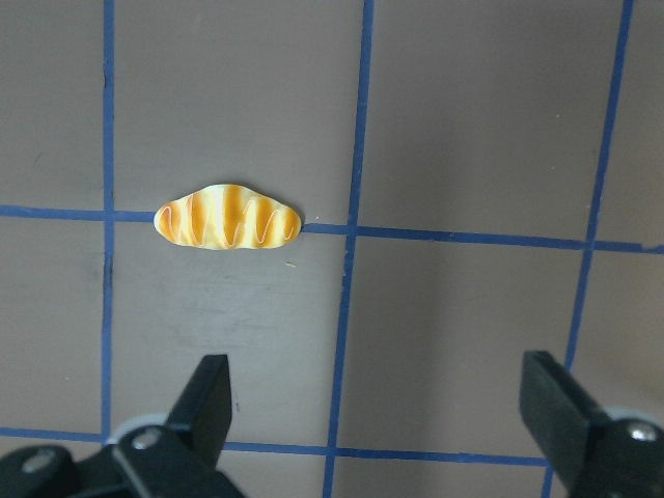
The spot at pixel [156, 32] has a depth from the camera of 0.434 m.
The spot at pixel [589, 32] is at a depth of 0.438 m.
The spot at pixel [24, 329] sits 0.479 m from the camera.
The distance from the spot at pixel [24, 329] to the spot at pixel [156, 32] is 0.314 m.
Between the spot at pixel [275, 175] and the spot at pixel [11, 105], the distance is 0.249 m.
